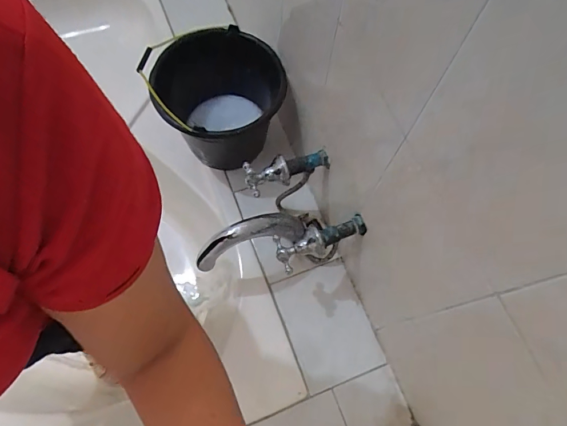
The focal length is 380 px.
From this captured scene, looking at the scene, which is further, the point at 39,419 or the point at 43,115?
the point at 39,419

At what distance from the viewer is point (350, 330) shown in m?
0.85

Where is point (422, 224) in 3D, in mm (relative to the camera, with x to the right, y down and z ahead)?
(211, 18, 578)

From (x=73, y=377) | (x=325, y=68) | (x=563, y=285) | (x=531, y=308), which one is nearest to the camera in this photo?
(x=563, y=285)

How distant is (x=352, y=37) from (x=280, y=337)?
61.2 centimetres

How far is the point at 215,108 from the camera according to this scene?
1026 mm

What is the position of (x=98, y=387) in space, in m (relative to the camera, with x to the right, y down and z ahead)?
(-0.551, 0.521, 1.135)

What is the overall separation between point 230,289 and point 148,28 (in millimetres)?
932

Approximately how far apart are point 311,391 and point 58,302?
68.8cm

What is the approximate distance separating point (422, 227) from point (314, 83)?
1.367 feet

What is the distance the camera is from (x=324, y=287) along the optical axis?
0.88m

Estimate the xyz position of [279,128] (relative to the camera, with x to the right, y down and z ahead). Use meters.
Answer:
(-0.010, -0.225, 1.016)

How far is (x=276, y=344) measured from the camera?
83.5 centimetres

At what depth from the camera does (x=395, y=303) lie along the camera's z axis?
0.72 meters

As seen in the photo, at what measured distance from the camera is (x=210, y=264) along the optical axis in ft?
2.48

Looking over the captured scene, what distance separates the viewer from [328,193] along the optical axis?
2.958 feet

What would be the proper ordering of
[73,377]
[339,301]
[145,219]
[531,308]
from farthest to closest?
1. [73,377]
2. [339,301]
3. [531,308]
4. [145,219]

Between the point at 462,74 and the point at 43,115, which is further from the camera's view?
the point at 462,74

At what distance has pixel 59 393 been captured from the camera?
1.18m

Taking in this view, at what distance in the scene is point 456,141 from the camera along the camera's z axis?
1.392 feet

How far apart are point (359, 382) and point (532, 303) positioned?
0.54 m

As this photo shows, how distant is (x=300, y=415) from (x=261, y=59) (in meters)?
0.77
